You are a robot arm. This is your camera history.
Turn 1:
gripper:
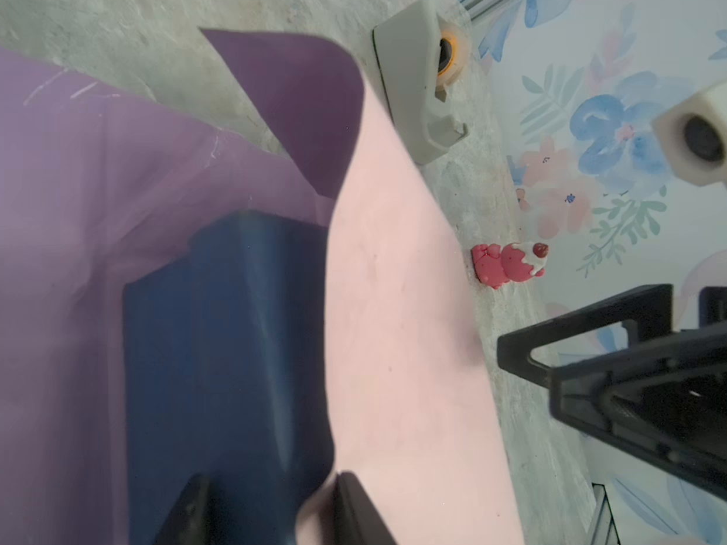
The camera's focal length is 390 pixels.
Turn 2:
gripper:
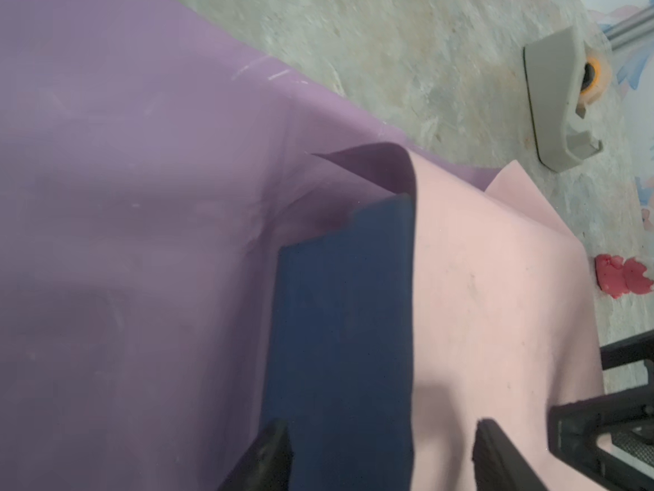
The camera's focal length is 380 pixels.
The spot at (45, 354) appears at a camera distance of 4.6 inches.
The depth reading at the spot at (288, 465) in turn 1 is 3.1 inches.
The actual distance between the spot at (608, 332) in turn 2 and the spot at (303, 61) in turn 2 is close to 15.5 inches.
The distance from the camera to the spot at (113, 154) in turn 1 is 5.3 inches.
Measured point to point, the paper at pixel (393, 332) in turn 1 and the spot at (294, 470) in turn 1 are 2.2 inches apart.
